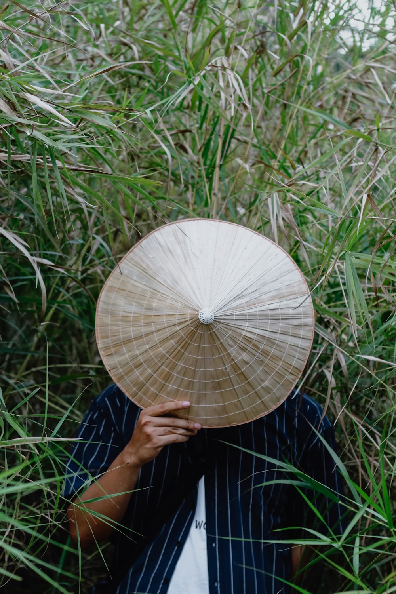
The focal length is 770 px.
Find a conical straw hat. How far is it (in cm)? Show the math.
Position in the image: (206, 322)
Edges: (99, 299), (311, 345)
Size in the image = √((311 − 99)² + (345 − 299)²) = 217 px
Physical size ≈ 40.0 cm
Distance = focal length × physical size ÷ size in the image = 770 × 40.0 ÷ 217 = 141.9 cm
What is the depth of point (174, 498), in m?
1.52
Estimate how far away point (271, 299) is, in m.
1.41
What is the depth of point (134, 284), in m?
1.43
